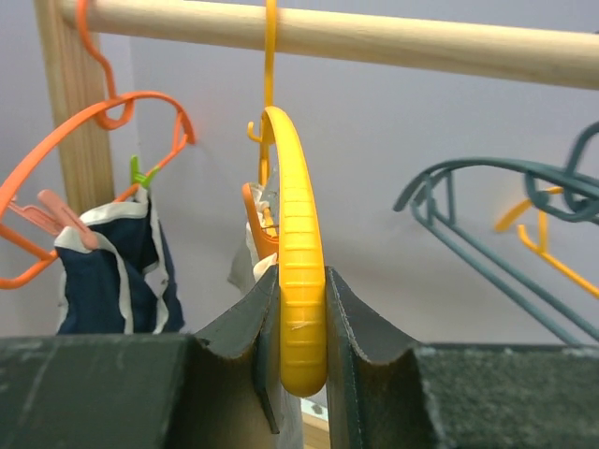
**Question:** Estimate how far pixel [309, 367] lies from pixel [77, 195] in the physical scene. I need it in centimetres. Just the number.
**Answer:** 32.6

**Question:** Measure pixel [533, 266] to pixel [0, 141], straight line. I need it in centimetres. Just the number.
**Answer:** 61.5

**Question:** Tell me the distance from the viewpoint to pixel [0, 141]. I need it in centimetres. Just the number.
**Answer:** 40.5

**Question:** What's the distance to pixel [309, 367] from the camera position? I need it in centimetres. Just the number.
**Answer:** 11.1

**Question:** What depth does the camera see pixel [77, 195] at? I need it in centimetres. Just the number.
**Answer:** 34.3

